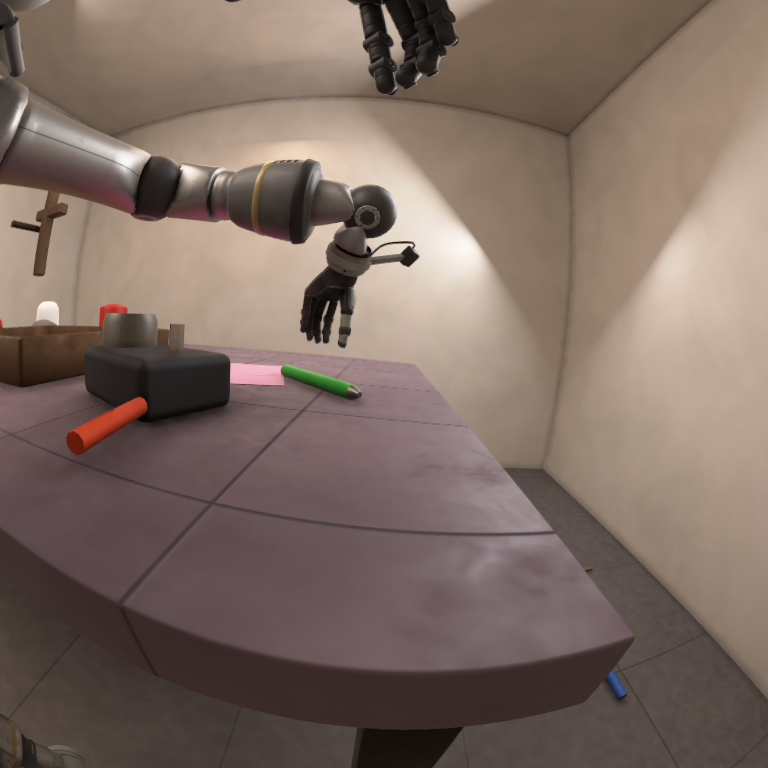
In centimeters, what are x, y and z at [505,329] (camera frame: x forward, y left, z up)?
(202.9, -76.8, 34.5)

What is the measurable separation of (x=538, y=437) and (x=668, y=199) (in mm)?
1684

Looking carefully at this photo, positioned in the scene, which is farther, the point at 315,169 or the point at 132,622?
the point at 315,169

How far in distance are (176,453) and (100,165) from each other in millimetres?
324

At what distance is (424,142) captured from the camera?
72.23 inches

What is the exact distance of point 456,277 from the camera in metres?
1.981

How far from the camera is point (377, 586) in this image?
11.7 centimetres

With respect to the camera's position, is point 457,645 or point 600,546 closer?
point 457,645

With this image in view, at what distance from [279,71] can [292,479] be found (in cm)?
248.5

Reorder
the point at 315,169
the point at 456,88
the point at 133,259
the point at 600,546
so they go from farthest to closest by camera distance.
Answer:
the point at 133,259, the point at 456,88, the point at 600,546, the point at 315,169

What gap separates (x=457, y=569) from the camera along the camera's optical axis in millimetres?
130

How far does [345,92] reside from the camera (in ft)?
5.622

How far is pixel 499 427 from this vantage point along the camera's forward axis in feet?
6.980

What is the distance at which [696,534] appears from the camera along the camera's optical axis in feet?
2.542

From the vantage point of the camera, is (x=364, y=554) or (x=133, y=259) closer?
(x=364, y=554)

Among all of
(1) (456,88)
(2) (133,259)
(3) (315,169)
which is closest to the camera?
(3) (315,169)

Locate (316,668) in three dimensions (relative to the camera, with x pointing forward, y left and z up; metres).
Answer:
(0.075, 0.020, -0.086)

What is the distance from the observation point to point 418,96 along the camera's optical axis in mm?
1713

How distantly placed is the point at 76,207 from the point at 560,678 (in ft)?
11.455

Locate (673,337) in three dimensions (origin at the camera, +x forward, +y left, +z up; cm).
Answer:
(105.1, -122.0, 19.6)

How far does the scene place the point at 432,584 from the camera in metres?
0.120

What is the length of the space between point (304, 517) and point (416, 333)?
75.88 inches

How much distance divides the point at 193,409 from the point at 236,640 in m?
0.270
